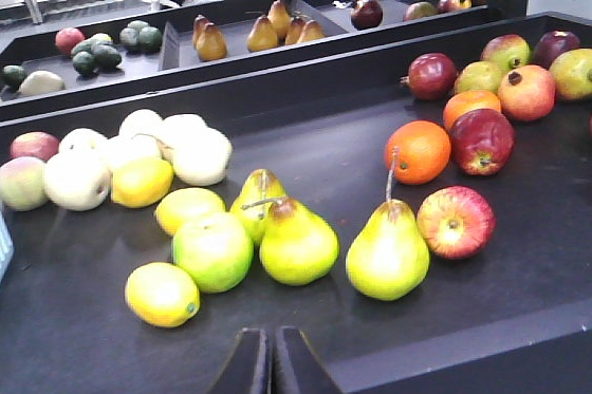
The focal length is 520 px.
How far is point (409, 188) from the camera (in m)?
0.660
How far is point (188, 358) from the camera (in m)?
0.467
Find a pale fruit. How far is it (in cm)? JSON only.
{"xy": [161, 293], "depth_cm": 47.8}
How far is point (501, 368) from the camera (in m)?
0.341
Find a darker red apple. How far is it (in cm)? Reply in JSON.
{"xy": [68, 37], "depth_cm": 152.7}
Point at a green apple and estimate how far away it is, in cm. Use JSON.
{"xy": [213, 247], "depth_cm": 50.1}
